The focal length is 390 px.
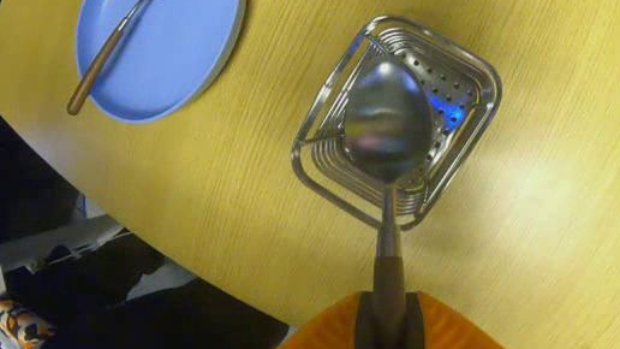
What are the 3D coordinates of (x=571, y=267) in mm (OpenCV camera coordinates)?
(189, 85, 239)

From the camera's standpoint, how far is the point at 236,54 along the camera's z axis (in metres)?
0.301

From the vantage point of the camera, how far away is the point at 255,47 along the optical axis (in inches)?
11.56

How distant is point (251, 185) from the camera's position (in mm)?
317

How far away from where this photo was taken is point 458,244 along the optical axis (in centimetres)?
26.6

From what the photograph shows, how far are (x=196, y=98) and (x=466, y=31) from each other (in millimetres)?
216

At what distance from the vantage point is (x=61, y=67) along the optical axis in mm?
391

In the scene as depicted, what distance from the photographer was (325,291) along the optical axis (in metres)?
0.315

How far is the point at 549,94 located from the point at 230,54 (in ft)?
0.806

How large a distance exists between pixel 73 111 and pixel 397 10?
0.303m

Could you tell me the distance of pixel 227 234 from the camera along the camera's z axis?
336mm

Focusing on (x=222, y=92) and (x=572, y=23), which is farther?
(x=222, y=92)

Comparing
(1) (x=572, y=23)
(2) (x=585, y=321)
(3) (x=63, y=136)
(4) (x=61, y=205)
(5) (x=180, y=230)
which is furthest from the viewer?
(4) (x=61, y=205)

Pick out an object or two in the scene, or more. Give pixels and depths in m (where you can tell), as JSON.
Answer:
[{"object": "spoon", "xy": [386, 118]}, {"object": "fork", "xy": [130, 19], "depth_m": 0.317}, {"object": "blue plate", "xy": [206, 23], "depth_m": 0.300}, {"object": "wire cutlery holder", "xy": [458, 95]}, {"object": "round wooden table", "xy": [601, 57], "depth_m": 0.208}]

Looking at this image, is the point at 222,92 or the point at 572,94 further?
the point at 222,92

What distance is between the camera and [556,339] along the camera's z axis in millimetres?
252

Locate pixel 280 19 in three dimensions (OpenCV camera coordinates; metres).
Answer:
(-0.027, -0.134, 0.282)

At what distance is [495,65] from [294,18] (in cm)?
15.4
